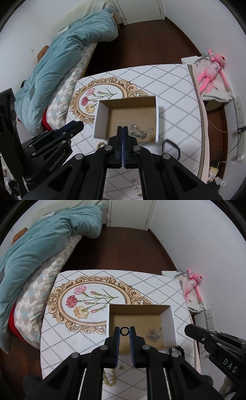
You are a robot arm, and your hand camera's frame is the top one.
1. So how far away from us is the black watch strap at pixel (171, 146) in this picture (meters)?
It's roughly 0.231 m from the lens.
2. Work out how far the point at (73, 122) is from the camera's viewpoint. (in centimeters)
It's roughly 15.6 cm from the lens.
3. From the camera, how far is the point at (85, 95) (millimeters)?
It's about 427 mm away.
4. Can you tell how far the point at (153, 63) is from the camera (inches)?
Around 35.3 in.
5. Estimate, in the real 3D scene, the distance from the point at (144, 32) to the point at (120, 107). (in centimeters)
That's roughly 151.5 cm.
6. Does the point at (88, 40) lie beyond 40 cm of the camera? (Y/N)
Y
